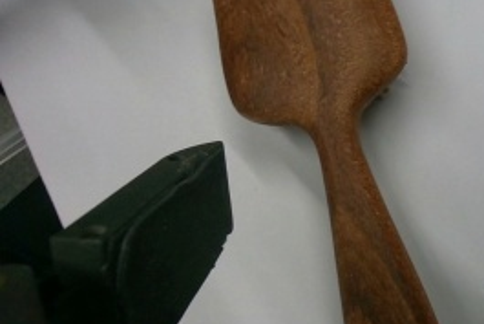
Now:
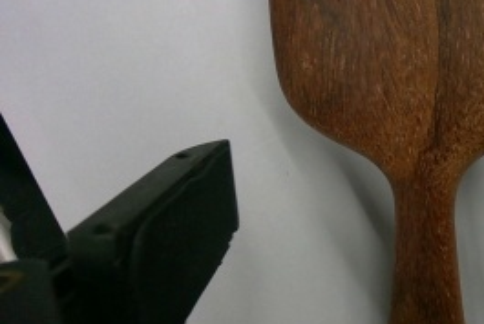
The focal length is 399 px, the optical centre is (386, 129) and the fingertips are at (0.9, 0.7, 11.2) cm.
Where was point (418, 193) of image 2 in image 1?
[324, 128]
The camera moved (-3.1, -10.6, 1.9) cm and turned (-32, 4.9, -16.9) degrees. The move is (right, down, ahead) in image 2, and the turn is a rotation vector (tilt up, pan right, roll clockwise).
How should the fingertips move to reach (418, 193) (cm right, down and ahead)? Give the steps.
Match in image 1: (324, 128)
Lens distortion: small
Without the rotation = (324, 128) rotated by (32, -4.9, 16.9) degrees = (314, -151)
Shift in y = -151 - 193 = -344 px
Pixels from centre = -151 - 129 = -280 px
Depth = (focal length · move down - pixels from centre · move ahead) / shift = (399 · (-10.6) - (-280) · 1.9) / (-344) = (-4229.4 - (-532)) / (-344) = -3697.4 / (-344) = 10.7 cm
Right of the camera = (x - centre x) · depth / focal length = (418 - 386) · 10.7 / 399 = 0.9 cm
Down from the camera = (y - centre y) · depth / focal length = (193 - 129) · 10.7 / 399 = 1.7 cm
Offset = (right, down, depth) - fingertips = (0.9, 1.7, 10.7) - (0.9, 0.7, 11.2) = (0.0, 1.0, -0.5) cm
Between the fingers? yes
